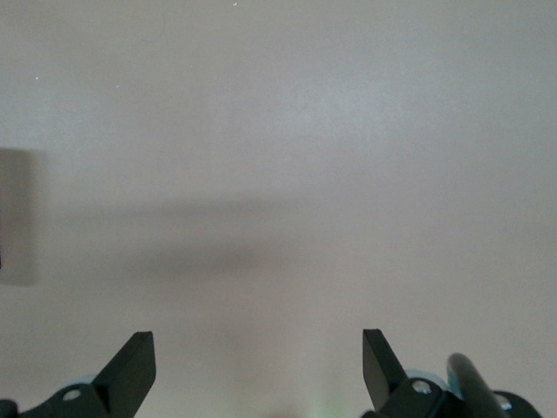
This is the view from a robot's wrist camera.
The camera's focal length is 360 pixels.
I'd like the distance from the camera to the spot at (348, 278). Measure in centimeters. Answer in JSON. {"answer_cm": 65.1}
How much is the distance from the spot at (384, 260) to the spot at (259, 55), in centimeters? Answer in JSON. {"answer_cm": 42.0}
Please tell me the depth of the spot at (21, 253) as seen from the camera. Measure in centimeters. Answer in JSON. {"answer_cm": 66.6}
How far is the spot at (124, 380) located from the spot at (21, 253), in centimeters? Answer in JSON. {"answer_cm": 69.4}
